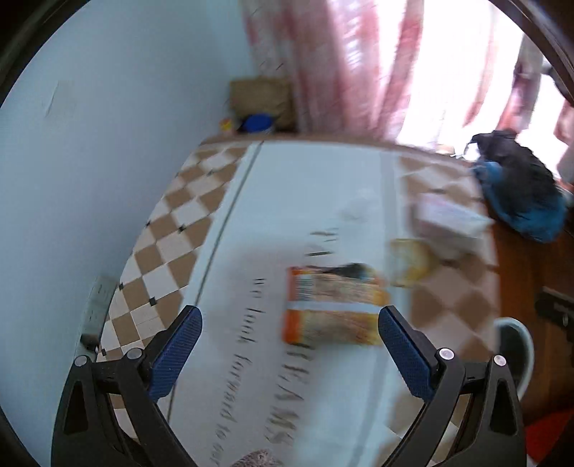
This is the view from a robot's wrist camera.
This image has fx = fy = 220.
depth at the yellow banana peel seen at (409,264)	9 in.
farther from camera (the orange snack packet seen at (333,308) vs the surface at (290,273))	The surface at (290,273).
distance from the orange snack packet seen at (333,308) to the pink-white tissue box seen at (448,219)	7 in.
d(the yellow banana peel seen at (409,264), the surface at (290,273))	6 in.
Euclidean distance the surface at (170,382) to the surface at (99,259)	22 in.
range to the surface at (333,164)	13 in.
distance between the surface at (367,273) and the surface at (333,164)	7 in.
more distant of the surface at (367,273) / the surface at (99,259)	The surface at (99,259).
